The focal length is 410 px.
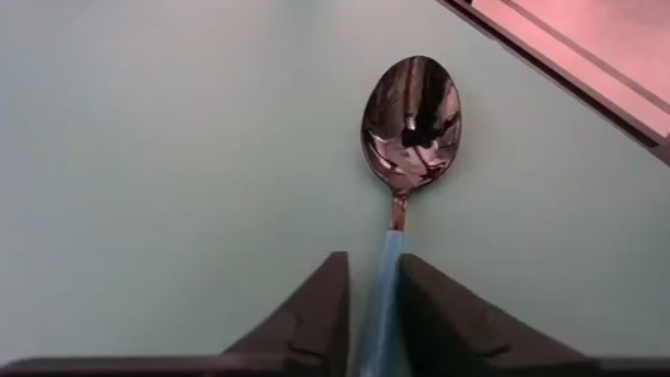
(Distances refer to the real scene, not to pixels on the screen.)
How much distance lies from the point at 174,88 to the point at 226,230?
67mm

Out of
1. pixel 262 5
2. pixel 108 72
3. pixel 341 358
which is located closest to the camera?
pixel 341 358

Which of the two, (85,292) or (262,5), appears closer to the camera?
(85,292)

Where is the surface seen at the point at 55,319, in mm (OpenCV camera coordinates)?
(-60, 28, 86)

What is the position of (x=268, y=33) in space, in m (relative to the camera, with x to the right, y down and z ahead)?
(-0.028, -0.065, 0.175)

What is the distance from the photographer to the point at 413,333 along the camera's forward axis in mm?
88

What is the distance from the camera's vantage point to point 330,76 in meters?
0.16

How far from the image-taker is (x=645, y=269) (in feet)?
0.34

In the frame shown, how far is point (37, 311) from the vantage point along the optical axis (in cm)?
8.7

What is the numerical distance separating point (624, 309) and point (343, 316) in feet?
0.23

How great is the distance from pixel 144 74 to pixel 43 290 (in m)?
0.09

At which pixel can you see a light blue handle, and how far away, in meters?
(380,310), 0.089 meters

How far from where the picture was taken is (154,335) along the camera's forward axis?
8.5cm

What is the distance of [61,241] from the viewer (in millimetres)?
99

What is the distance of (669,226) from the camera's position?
115mm

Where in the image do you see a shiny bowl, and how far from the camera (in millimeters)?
(411, 127), 124 millimeters

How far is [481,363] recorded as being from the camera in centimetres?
5.7
